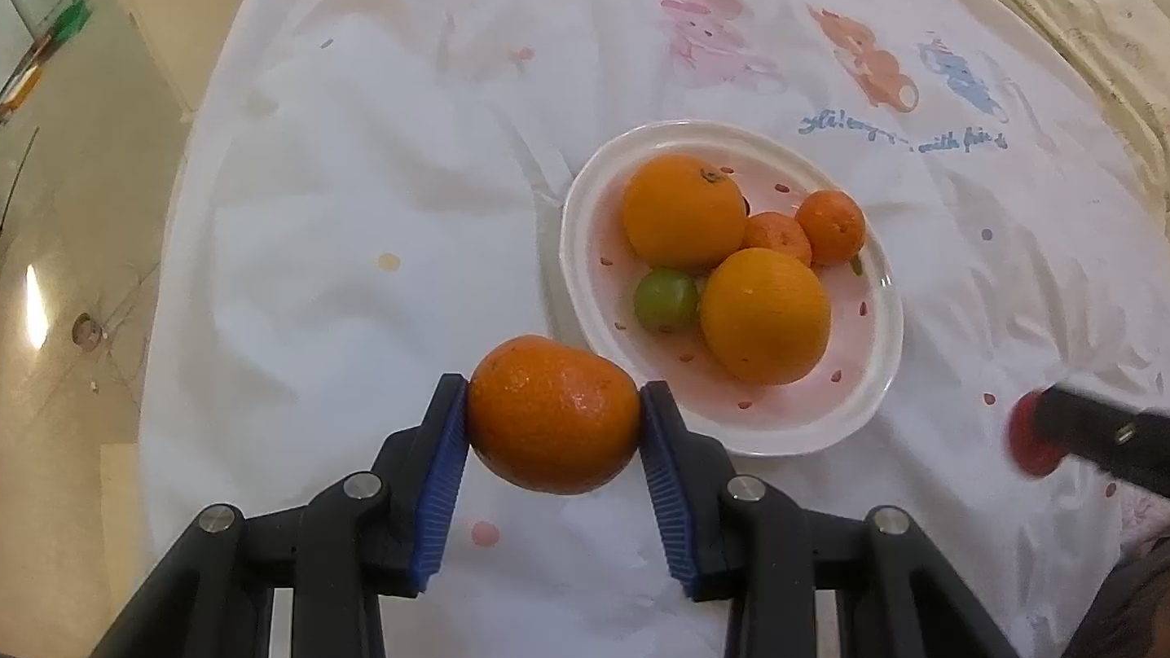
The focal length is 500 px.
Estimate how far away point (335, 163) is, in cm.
24.4
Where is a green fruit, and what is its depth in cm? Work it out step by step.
Location: (664, 296)
Edge pixels: (665, 269), (665, 332)
Size in pixels = 332 - 269 = 63 px
Real size ≈ 2.9 cm
Distance = focal length * real size / size in pixels = 500 * 2.9 / 63 = 23.0 cm
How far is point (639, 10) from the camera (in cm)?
35.5
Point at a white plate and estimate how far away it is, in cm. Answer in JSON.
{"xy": [814, 413], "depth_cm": 20.9}
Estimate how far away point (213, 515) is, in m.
0.062
